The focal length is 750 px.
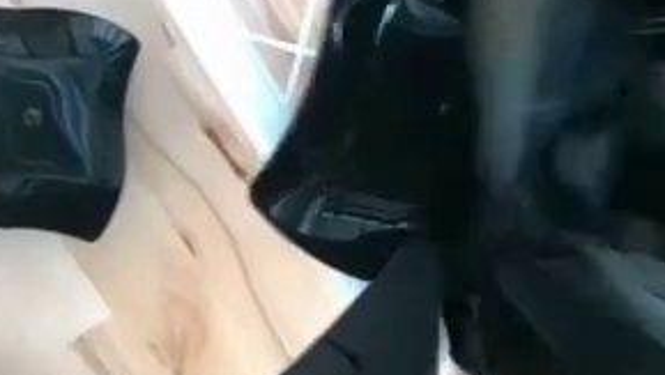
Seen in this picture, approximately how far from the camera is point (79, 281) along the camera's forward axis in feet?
1.110

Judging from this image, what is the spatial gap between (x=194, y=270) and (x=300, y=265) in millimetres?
48

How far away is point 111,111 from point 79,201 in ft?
0.126

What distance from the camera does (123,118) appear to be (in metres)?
0.316

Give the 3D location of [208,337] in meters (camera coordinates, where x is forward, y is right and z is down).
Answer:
(0.349, -0.056, 0.068)

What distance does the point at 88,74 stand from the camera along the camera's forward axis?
0.300 m

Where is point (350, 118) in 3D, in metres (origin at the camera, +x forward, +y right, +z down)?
(0.142, 0.004, -0.013)

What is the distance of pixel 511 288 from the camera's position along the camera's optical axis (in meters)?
0.088

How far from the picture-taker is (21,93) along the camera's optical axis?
0.973ft

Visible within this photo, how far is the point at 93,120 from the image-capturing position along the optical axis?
30.6cm

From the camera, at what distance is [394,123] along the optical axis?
0.141 m

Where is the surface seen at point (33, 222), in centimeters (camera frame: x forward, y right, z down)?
(30.7, -11.9, 1.3)

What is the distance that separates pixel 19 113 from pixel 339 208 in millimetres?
199

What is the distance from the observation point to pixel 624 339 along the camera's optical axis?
0.073 m

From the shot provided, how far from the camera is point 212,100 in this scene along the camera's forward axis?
336 millimetres

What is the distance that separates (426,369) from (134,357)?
0.299 meters

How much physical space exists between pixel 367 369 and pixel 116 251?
11.32 inches
